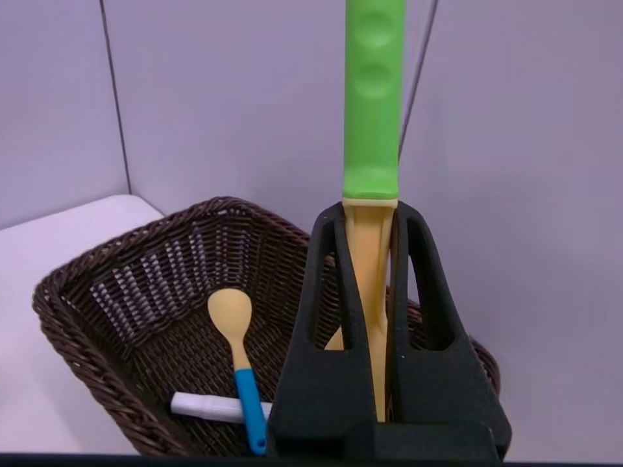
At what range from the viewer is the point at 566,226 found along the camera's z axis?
22.7 cm

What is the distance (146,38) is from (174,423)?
1.246ft

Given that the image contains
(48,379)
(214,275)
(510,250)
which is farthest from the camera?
(214,275)

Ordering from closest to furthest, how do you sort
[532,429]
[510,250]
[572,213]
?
1. [572,213]
2. [510,250]
3. [532,429]

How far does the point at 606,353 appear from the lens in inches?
9.33

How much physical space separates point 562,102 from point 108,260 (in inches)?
13.02

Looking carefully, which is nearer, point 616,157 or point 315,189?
point 616,157

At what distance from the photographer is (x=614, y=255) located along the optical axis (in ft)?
0.70

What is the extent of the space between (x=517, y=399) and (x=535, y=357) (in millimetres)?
44

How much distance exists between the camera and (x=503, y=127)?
0.759 ft

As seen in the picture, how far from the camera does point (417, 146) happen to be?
274mm

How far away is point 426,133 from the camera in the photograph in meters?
0.27

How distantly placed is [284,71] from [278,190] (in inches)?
4.19

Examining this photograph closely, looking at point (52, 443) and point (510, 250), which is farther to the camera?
point (52, 443)

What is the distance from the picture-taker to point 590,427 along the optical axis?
0.857ft

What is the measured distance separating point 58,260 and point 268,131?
0.954ft

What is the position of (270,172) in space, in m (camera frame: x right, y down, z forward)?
(-0.037, -0.056, 0.389)

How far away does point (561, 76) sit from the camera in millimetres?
203

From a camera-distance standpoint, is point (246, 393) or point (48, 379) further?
point (48, 379)

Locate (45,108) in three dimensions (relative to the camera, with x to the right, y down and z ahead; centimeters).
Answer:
(-30.1, -14.2, 48.6)

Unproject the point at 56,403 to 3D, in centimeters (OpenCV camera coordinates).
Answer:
(-20.2, 13.6, 33.9)

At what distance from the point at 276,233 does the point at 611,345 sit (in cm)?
26.5

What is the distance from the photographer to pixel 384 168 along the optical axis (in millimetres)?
106
